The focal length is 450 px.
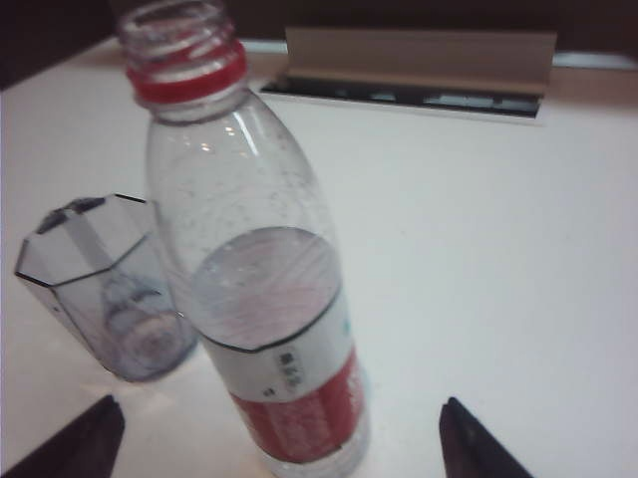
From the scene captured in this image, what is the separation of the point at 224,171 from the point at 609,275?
298mm

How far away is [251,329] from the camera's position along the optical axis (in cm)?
15.4

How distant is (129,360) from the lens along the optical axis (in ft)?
0.938

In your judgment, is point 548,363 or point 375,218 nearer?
point 548,363

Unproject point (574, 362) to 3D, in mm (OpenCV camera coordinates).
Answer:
(149, 75, 271)

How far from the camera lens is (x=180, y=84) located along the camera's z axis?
11.0cm

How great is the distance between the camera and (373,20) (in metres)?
0.620

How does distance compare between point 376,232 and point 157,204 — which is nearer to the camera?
point 157,204

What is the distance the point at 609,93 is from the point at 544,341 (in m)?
0.361

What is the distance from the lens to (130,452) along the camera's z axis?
270 millimetres

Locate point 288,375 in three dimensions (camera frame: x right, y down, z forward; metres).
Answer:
(-0.014, 0.052, 0.171)

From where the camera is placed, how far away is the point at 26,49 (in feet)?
2.810

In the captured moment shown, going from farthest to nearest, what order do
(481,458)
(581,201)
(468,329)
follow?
(581,201) → (468,329) → (481,458)

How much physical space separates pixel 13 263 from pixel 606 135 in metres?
0.581

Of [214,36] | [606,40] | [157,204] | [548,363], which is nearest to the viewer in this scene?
[214,36]

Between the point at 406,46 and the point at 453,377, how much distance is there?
1.502ft

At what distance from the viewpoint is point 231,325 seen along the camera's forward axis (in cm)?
15.2

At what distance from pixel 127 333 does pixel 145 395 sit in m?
0.053

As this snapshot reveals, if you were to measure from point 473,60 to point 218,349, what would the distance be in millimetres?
523

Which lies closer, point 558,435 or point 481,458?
point 481,458

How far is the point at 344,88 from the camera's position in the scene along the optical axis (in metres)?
0.620

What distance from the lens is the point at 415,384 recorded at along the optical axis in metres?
0.275

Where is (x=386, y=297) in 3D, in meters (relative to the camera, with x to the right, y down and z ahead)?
(0.045, 0.044, 0.332)
